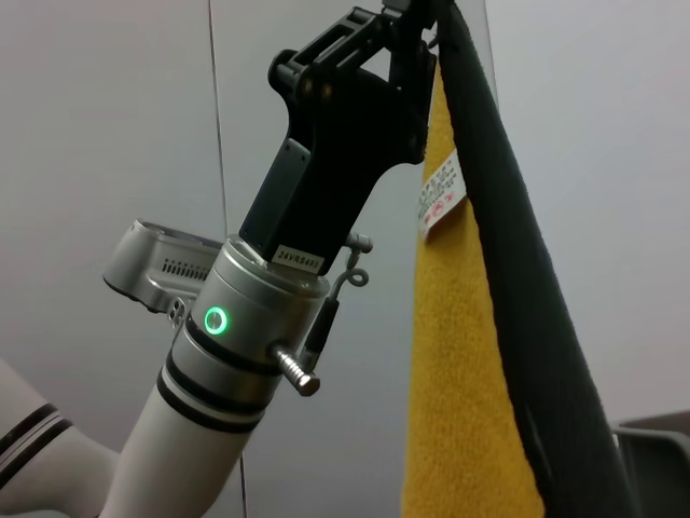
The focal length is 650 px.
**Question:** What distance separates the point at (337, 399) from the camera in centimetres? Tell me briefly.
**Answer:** The depth of the point at (337, 399) is 77.0 centimeters.

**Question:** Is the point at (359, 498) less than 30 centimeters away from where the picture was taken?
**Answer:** no

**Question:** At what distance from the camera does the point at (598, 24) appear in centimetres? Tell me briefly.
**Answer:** The estimated depth of the point at (598, 24) from the camera is 77.3 centimeters.

